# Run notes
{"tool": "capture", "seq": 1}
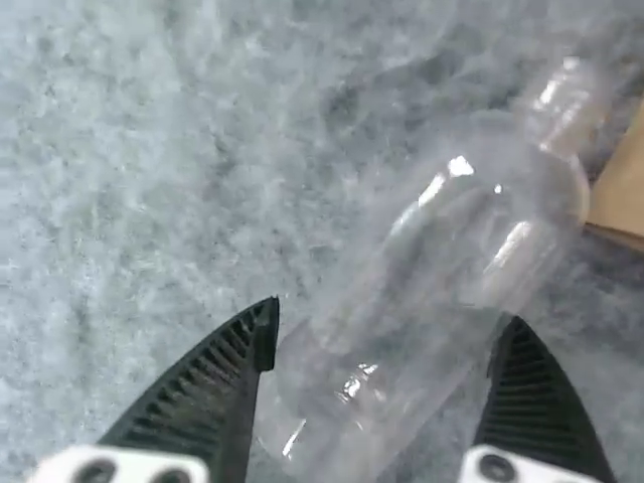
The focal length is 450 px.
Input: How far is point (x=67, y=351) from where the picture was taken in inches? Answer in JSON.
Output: {"value_in": 7.1}
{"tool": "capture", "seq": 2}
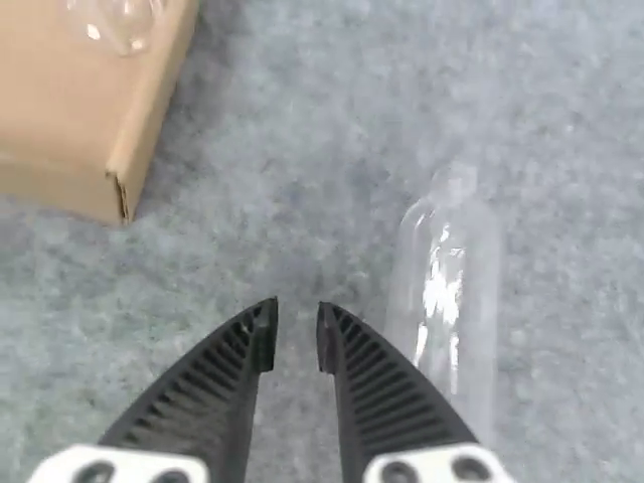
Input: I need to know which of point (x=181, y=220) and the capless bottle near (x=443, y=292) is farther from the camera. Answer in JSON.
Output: {"value": "capless bottle near (x=443, y=292)"}
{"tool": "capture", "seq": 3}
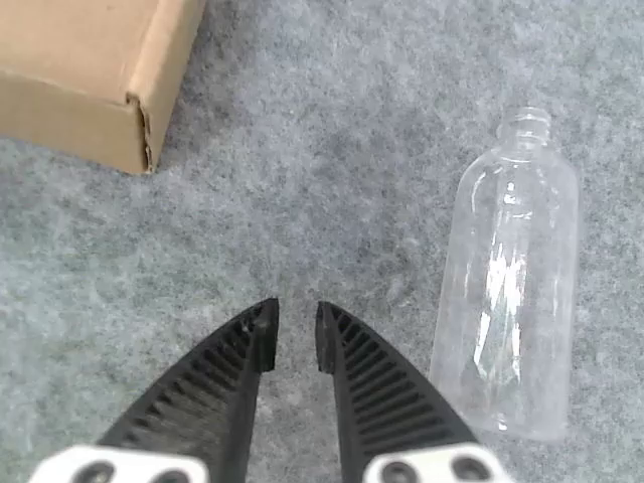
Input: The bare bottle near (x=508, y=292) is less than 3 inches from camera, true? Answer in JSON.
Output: {"value": false}
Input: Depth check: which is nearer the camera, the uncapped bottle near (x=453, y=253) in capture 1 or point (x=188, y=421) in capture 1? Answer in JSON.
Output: {"value": "point (x=188, y=421) in capture 1"}
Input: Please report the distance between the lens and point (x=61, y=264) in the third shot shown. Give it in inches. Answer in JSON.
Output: {"value_in": 5.3}
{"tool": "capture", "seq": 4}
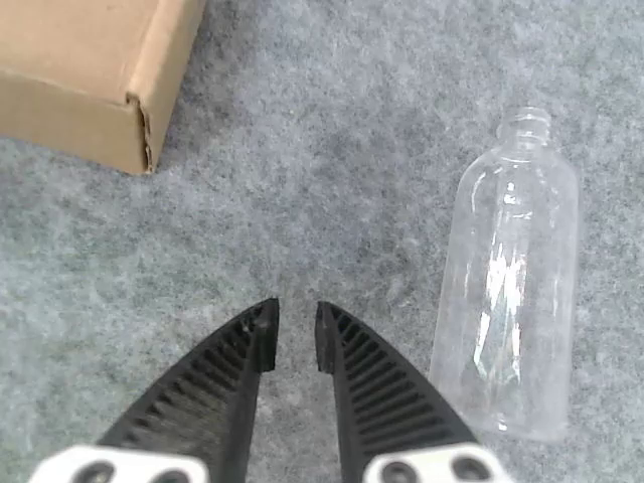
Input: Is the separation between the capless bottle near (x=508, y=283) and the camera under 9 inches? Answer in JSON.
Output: {"value": true}
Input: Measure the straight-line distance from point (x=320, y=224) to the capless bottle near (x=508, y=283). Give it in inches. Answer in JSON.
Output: {"value_in": 3.1}
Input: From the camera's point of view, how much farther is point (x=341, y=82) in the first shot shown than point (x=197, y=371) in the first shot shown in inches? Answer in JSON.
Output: {"value_in": 1.8}
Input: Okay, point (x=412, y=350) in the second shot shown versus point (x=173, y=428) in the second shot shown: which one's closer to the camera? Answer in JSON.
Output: {"value": "point (x=173, y=428) in the second shot shown"}
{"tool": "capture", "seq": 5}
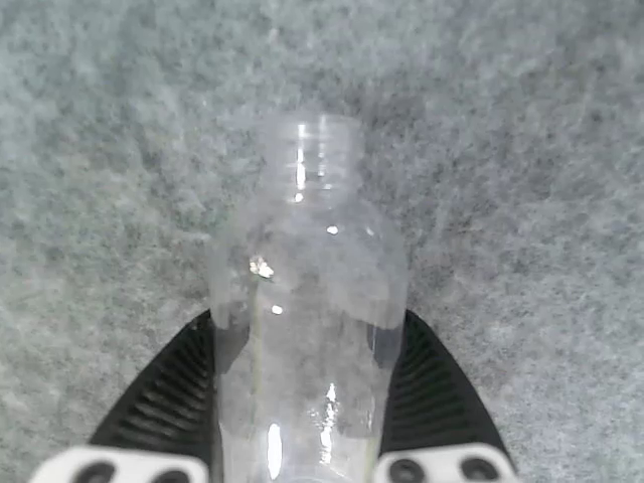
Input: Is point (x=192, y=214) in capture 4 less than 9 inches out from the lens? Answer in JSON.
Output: {"value": true}
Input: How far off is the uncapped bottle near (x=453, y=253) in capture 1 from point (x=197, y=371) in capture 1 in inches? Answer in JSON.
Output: {"value_in": 3.2}
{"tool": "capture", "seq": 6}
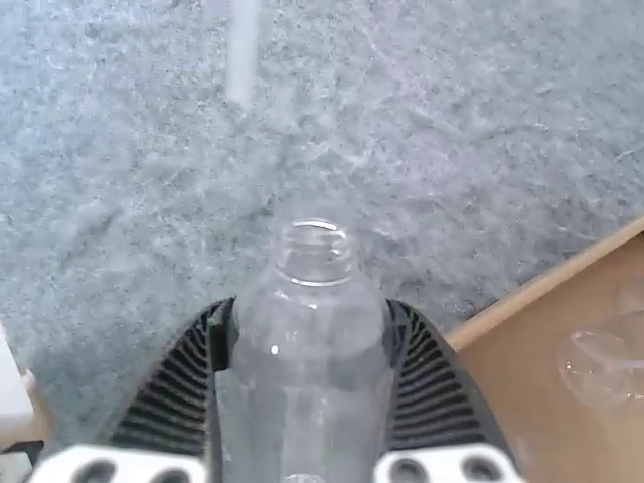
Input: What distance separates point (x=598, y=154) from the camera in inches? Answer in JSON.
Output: {"value_in": 10.5}
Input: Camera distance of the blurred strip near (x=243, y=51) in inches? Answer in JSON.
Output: {"value_in": 10.6}
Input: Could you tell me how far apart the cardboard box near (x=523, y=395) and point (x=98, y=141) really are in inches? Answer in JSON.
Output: {"value_in": 10.0}
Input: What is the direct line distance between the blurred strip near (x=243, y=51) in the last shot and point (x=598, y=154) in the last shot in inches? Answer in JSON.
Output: {"value_in": 8.6}
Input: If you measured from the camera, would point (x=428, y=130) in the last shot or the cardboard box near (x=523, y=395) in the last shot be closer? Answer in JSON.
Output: {"value": "cardboard box near (x=523, y=395) in the last shot"}
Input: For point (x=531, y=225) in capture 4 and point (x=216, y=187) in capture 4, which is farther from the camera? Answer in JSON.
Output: {"value": "point (x=531, y=225) in capture 4"}
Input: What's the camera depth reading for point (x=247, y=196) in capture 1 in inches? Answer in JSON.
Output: {"value_in": 6.3}
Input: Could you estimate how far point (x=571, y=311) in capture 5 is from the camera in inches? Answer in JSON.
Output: {"value_in": 5.2}
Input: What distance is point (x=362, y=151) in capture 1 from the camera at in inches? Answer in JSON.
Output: {"value_in": 5.9}
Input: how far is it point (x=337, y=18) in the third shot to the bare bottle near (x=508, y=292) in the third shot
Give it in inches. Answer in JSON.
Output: {"value_in": 5.0}
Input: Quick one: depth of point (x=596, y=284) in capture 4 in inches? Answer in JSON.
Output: {"value_in": 7.7}
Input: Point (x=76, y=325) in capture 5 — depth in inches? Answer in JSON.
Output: {"value_in": 5.1}
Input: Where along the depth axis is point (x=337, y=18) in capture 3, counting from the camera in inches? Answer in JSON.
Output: {"value_in": 7.0}
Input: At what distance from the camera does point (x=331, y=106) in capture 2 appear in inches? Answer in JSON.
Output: {"value_in": 8.2}
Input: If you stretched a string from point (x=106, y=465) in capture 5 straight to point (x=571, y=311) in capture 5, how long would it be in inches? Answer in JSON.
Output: {"value_in": 4.8}
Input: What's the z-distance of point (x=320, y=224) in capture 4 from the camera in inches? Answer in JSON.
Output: {"value_in": 6.3}
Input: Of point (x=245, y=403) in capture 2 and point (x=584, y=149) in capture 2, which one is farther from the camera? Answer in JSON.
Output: {"value": "point (x=584, y=149) in capture 2"}
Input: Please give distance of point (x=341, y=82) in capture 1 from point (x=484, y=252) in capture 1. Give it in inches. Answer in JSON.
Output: {"value_in": 2.8}
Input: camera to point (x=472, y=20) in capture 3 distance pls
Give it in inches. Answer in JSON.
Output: {"value_in": 7.8}
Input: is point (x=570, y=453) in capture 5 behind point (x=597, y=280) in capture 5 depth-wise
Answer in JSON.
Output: {"value": true}
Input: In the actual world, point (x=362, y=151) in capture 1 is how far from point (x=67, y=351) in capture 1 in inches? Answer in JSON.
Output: {"value_in": 5.5}
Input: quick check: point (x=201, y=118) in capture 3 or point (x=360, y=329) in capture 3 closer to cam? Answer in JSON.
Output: {"value": "point (x=360, y=329) in capture 3"}
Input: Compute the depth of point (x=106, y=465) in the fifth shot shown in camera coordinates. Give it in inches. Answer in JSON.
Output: {"value_in": 2.9}
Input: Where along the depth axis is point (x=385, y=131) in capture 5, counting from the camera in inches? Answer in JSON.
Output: {"value_in": 4.4}
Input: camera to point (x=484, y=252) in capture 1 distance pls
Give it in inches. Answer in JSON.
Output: {"value_in": 5.4}
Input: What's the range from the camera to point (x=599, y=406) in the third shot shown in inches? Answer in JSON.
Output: {"value_in": 7.4}
